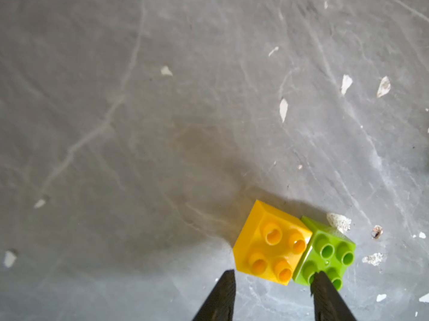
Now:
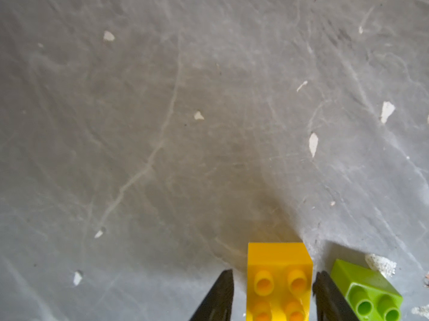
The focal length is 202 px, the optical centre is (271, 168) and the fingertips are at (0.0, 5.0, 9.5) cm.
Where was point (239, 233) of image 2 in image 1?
[211, 197]
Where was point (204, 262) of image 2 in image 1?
[173, 229]
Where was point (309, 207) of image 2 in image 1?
[279, 170]
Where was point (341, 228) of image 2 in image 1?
[307, 190]
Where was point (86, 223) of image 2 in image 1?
[22, 190]
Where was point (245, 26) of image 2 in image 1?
out of view
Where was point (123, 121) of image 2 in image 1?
[71, 69]
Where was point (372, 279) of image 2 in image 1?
[333, 232]
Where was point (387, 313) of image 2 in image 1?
[344, 257]
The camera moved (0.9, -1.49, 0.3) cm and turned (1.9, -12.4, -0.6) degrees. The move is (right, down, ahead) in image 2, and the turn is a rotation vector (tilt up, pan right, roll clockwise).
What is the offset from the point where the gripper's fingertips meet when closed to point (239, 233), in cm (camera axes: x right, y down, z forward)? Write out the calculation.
In image 1: (211, 197)
Lens distortion: small, but non-square pixels can throw off triangulation
Estimated depth ≈ 11.1 cm
Right of the camera ≈ -1.7 cm
Down from the camera ≈ 3.3 cm
From the fingertips = (right, down, depth) - fingertips = (-1.7, 3.3, 11.1) - (0.0, 5.0, 9.5) = (-1.7, -1.7, 1.6) cm
Between the fingers? no
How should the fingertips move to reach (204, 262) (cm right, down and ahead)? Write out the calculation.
In image 1: (173, 229)
Lens distortion: small
With the camera's turn undone = (173, 229) rotated by (-1.9, 12.4, 0.6) degrees = (221, 231)
Shift in y = 231 - 262 = -31 px
Pixels from centre = 231 - 168 = 63 px
Depth = (focal length × move down - pixels from centre × move ahead) / shift = (202 × (-1.49) - 63 × 0.3) / (-31) = (-300.98 - 18.9) / (-31) = -319.88 / (-31) = 10.3 cm
Right of the camera ≈ -3.4 cm
Down from the camera ≈ 4.5 cm
From the fingertips = (right, down, depth) - fingertips = (-3.4, 4.5, 10.3) - (0.0, 5.0, 9.5) = (-3.4, -0.5, 0.8) cm
Between the fingers? maybe
